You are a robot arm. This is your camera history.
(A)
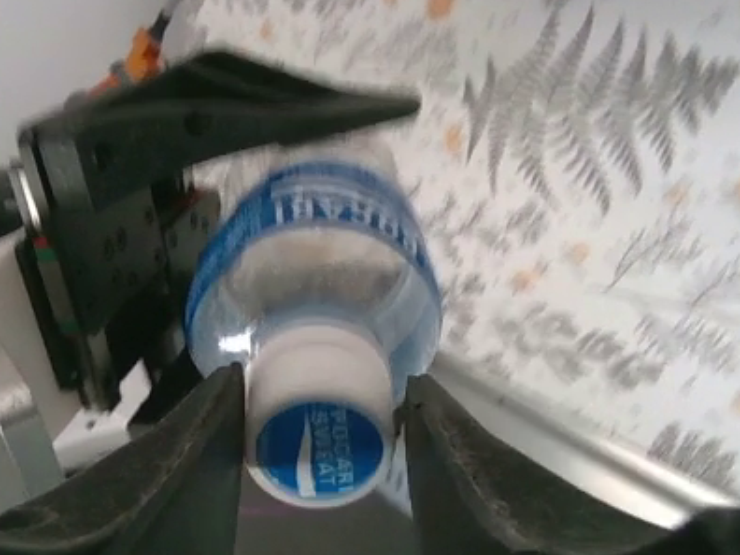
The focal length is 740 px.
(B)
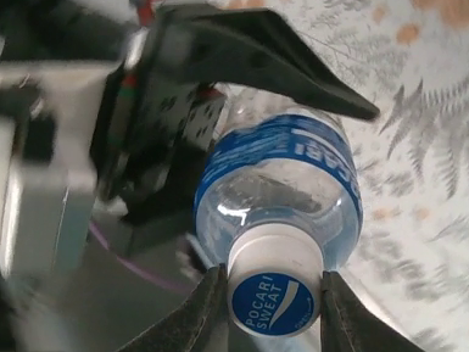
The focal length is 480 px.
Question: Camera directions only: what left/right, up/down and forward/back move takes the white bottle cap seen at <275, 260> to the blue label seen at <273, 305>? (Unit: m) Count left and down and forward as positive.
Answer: 0.001, 0.013, 0.003

